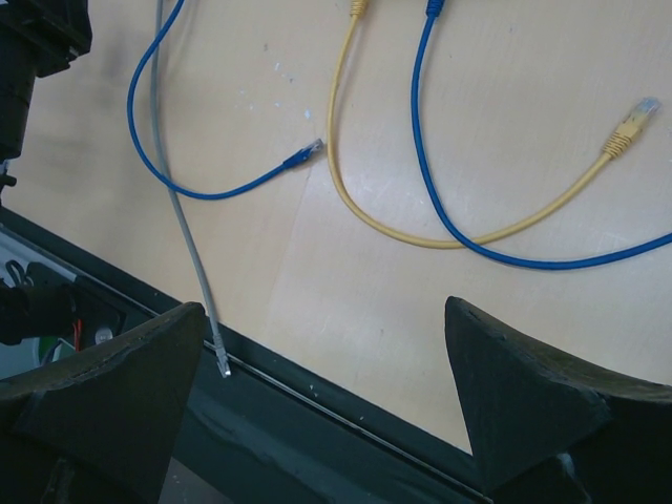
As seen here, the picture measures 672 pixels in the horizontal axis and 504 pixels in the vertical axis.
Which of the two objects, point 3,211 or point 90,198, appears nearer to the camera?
point 90,198

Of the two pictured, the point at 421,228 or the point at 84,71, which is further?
the point at 84,71

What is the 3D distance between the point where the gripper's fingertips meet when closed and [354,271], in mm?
226

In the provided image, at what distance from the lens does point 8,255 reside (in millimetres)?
590

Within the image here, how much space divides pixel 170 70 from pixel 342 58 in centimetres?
22.4

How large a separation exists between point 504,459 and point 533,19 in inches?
13.76

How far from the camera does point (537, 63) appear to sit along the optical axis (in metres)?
0.32

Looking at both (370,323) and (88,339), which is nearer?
(370,323)

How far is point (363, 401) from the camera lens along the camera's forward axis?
0.36m

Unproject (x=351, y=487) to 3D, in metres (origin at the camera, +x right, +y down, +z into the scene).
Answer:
(0.011, 0.204, 0.361)

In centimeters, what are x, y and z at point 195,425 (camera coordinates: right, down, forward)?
(-15.0, 18.0, 43.4)

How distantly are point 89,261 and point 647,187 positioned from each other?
0.58 m

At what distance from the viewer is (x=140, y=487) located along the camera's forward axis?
3.95 inches

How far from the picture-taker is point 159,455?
0.11 meters

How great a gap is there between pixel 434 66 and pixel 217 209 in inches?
10.02

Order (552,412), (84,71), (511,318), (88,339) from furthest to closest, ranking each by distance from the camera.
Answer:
(84,71), (88,339), (511,318), (552,412)

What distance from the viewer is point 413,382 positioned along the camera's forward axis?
347mm

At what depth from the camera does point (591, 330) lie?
0.975 ft

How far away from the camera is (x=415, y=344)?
0.35 m

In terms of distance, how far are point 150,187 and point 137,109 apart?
0.337 feet

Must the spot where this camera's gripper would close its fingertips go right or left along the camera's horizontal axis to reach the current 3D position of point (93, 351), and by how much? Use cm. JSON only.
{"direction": "left", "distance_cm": 5.3}

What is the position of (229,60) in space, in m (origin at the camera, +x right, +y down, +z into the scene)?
(-0.118, -0.211, 0.448)

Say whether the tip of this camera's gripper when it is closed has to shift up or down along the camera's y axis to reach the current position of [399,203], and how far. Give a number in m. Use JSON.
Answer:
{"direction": "up", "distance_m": 0.064}

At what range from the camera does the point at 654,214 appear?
28.6 cm

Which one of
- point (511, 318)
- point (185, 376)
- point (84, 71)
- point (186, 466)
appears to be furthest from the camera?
point (84, 71)

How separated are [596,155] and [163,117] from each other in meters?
0.44

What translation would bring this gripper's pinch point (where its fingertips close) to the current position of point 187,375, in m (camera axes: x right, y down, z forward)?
(-0.043, 0.019, -0.018)
